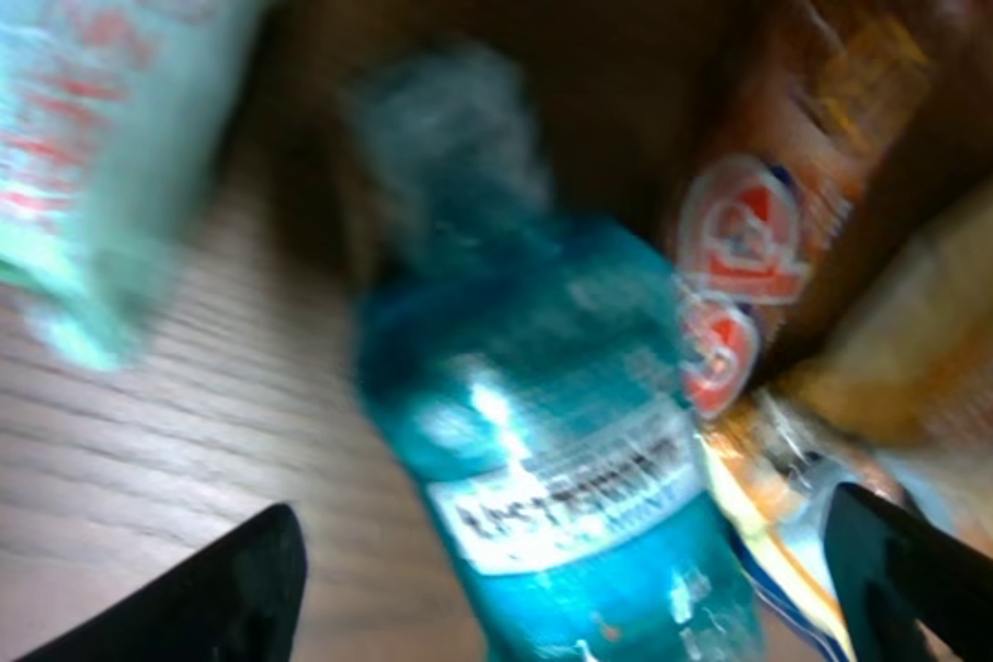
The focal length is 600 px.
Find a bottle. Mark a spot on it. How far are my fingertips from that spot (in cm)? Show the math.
Where the fingertips would meet: pixel (546, 547), depth ≈ 9.5 cm
Bottle: pixel (523, 398), depth ≈ 11.5 cm
Ahead = object depth − fingertip depth = 11.5 − 9.5 = 2.0 cm
Right of the fingertips ≈ -0.5 cm
Down from the fingertips ≈ -2.1 cm
Total distance = √(ahead² + right² + down²) = √(2.0² + (-0.5)² + (-2.1)²) = 2.9 cm
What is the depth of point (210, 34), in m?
0.087
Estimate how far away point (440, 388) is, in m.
0.112
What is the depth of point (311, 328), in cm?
13.9
